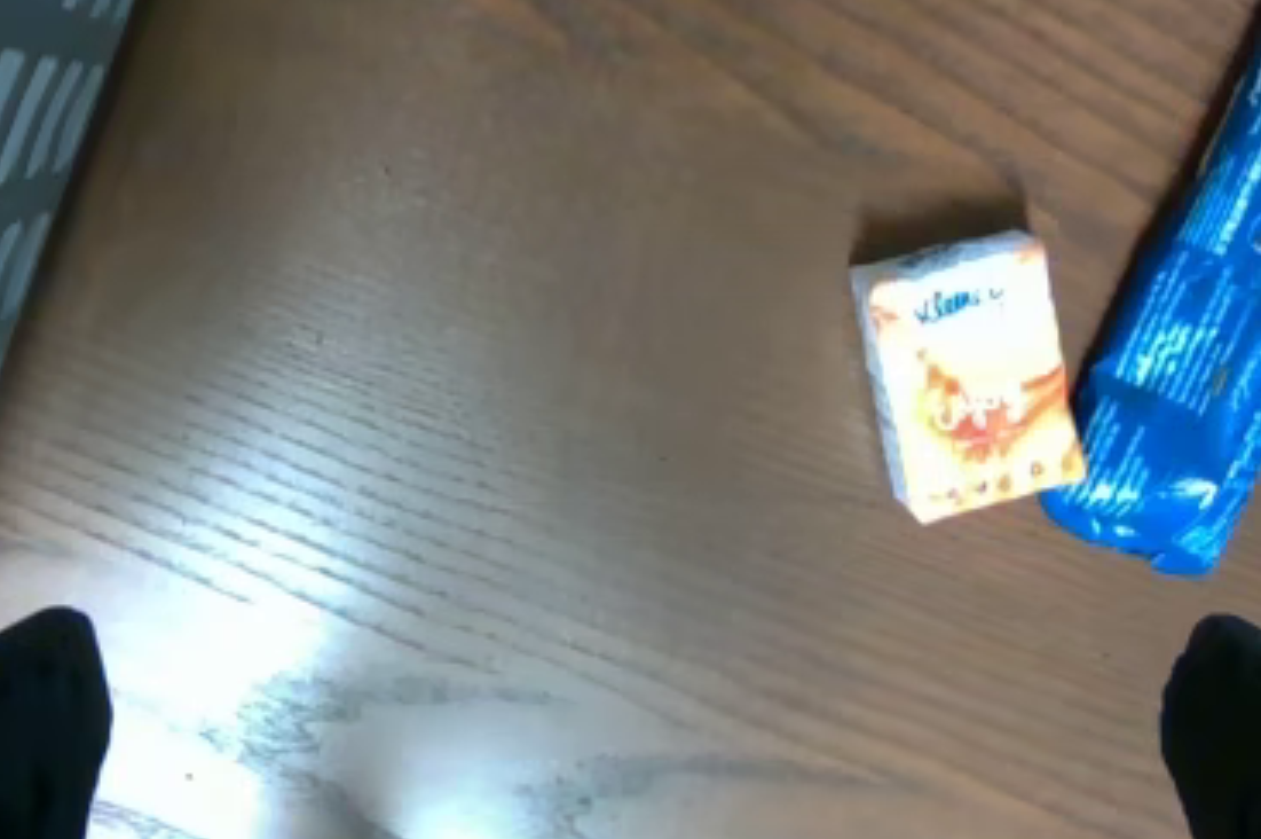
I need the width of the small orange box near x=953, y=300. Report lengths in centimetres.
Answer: Approx. 5.4 centimetres
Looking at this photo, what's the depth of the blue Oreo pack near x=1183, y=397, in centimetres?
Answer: Approx. 33.0 centimetres
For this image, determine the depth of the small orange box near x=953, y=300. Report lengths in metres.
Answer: Approx. 0.312 metres
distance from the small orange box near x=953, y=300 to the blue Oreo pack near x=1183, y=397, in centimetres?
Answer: Approx. 8.2 centimetres
